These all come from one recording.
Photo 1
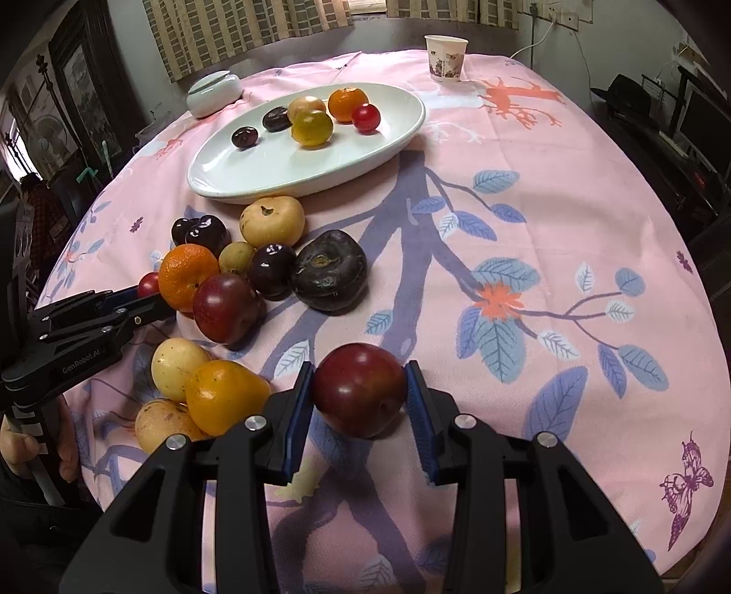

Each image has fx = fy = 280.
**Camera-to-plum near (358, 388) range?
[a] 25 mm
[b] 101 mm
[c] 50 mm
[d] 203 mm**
b

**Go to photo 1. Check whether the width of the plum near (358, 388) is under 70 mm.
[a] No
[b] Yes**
b

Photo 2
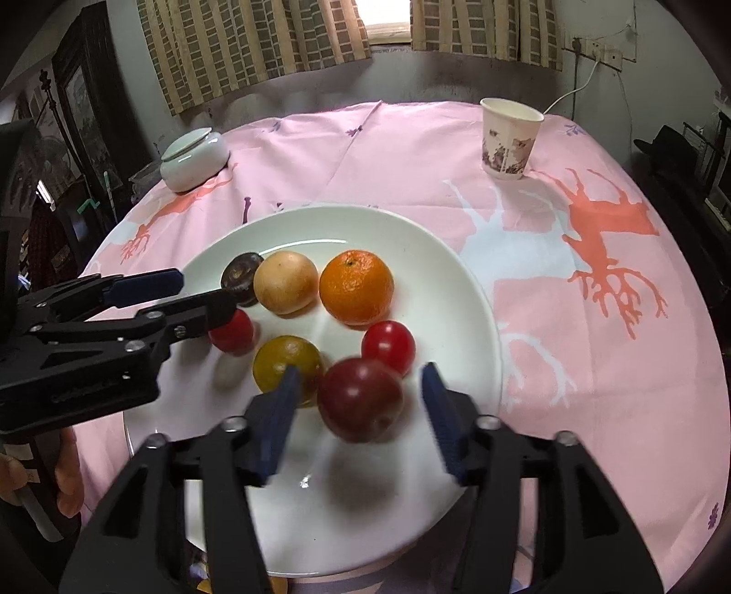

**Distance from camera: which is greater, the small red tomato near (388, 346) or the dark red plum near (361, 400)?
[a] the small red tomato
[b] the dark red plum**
a

